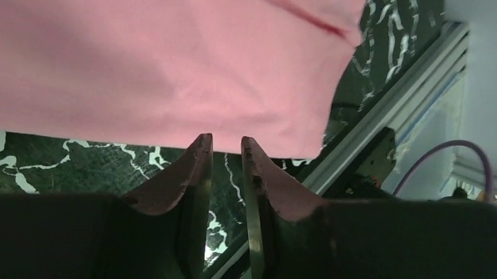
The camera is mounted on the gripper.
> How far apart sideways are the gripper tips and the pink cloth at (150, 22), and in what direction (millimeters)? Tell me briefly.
41 millimeters left, approximately.
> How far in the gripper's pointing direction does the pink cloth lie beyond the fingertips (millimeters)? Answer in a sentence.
I'd say 61 millimeters.
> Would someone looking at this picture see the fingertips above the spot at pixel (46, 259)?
Yes.
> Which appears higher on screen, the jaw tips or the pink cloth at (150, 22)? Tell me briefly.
The pink cloth at (150, 22) is higher in the photo.
